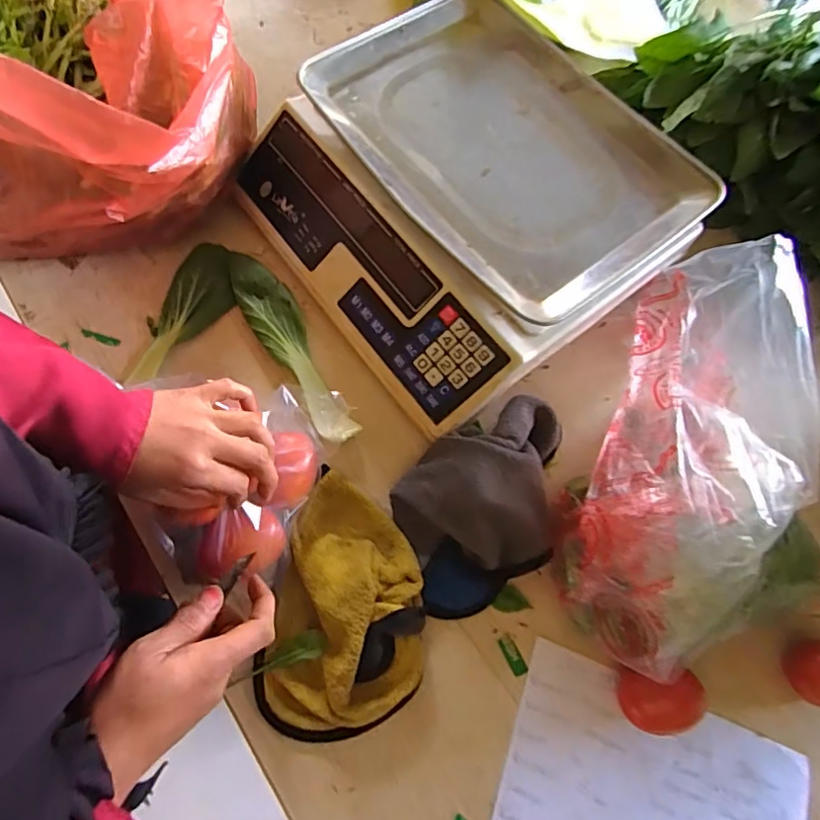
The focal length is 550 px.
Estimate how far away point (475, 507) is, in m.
0.420
